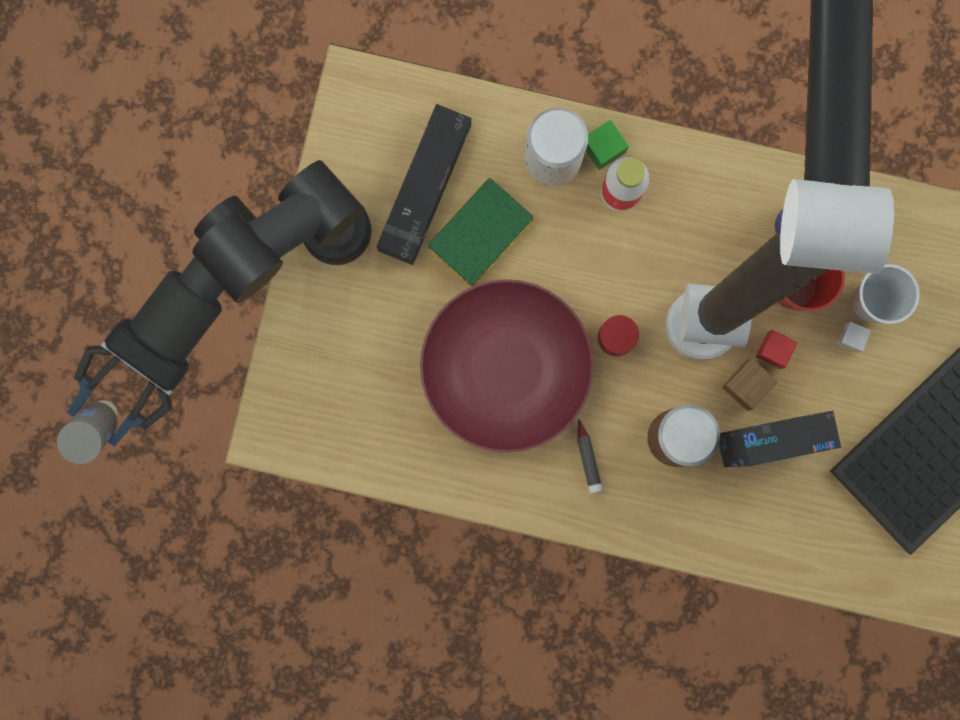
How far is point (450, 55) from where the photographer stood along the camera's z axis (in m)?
2.82

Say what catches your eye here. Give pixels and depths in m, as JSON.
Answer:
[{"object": "bowl", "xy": [506, 365], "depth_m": 1.852}, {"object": "sponge", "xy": [480, 232], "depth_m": 1.842}]

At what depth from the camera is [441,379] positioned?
6.025ft

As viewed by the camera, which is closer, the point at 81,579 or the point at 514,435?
the point at 514,435

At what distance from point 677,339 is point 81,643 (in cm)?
138.2

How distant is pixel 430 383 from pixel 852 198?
769 millimetres

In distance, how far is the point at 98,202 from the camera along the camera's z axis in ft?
9.18

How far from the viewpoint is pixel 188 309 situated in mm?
1701

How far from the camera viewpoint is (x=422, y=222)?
1.83m

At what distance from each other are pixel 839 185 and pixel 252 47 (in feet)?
6.05

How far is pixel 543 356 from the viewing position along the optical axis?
185.3 centimetres

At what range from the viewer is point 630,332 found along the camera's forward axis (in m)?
1.82

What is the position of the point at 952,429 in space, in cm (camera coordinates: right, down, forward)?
(53.6, 7.9, 183.5)

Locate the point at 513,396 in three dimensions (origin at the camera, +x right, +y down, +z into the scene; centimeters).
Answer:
(3.8, 4.2, 185.0)

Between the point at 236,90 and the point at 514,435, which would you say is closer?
the point at 514,435

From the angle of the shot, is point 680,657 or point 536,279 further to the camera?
point 680,657

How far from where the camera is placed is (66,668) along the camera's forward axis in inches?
107.95

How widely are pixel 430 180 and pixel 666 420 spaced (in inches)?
15.12
